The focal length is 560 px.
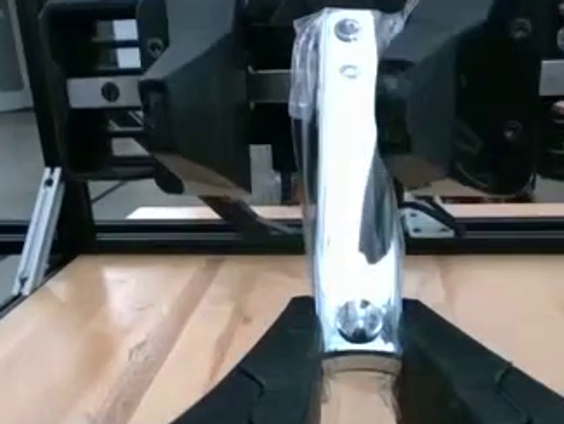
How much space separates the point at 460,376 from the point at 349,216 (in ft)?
0.134

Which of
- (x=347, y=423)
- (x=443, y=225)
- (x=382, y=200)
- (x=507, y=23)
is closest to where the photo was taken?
(x=382, y=200)

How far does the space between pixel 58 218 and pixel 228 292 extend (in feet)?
0.772

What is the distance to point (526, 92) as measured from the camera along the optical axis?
0.449 ft

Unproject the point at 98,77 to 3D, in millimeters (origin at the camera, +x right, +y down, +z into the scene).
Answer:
(-59, -43, 183)

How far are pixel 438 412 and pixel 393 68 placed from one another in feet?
0.185

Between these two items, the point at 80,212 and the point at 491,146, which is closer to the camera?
the point at 491,146

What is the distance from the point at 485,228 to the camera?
0.645 metres

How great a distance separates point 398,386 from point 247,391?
34 mm

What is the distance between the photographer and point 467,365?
7.4cm

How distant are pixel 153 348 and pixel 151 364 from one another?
24 millimetres

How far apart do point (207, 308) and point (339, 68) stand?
43.6cm

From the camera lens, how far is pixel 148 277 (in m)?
0.608

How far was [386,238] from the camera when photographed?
0.103m

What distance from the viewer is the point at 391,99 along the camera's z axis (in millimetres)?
93

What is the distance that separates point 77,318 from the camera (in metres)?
0.525

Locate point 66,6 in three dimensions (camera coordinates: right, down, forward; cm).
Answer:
(-6.8, -6.5, 18.1)

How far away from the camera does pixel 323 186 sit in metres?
0.108

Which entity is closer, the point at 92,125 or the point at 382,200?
the point at 382,200

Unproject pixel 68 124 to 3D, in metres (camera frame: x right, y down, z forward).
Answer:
(-0.069, -0.028, 0.185)

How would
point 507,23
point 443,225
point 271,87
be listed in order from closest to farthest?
point 507,23 < point 271,87 < point 443,225

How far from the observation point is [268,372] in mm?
73

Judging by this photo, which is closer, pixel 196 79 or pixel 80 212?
pixel 196 79
